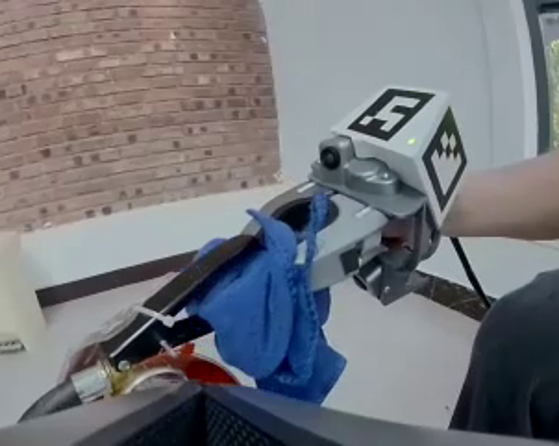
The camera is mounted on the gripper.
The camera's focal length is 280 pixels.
- the pale waste bin located at 2,295 depth value: 56.1 cm
- farther from lens, the brick wall located at 13,37 or the brass valve located at 93,382: The brick wall
- the point at 143,117 or the black handle located at 195,284 in front: The black handle located at 195,284
- camera range to the point at 117,254: 111.0 cm
